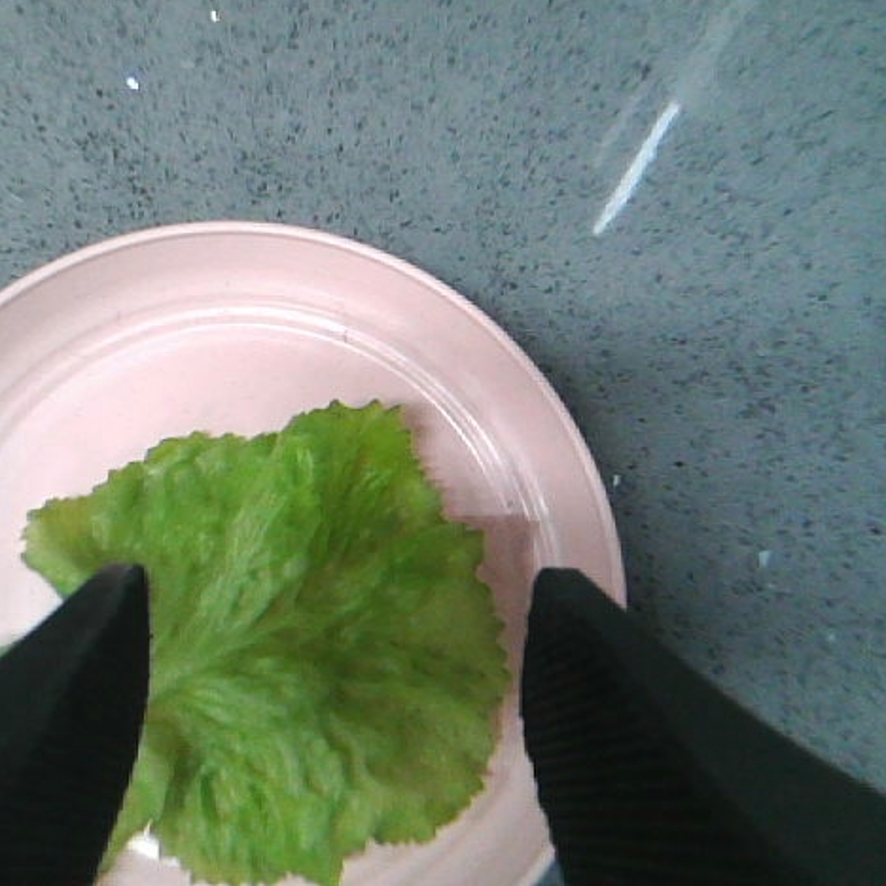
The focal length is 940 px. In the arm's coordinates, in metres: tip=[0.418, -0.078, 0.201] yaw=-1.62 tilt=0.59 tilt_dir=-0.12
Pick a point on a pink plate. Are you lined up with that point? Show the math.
Pink plate: pixel (152, 336)
Going straight down, the gripper lands at: (313, 624)
Error right in the picture ≈ -0.047 m
Error up in the picture ≈ 0.080 m
Picture right, in the arm's axes = (cos(yaw), sin(yaw)) = (cos(-1.62), sin(-1.62)) = (-0.049, -0.999)
Picture up, in the arm's axes = (-sin(yaw), cos(yaw)) = (0.999, -0.049)
Move = error right × picture right + error up × picture up = -0.047 × (-0.049, -0.999) + 0.080 × (0.999, -0.049) = (0.082, 0.043) m
New position = tip + move = (0.418, -0.078) + (0.082, 0.043) = (0.500, -0.035) m
Length of the move = √(0.082² + 0.043²) = 0.093 m
Lined up (within 0.02 m)? 0.093 ≥ 0.02, so no
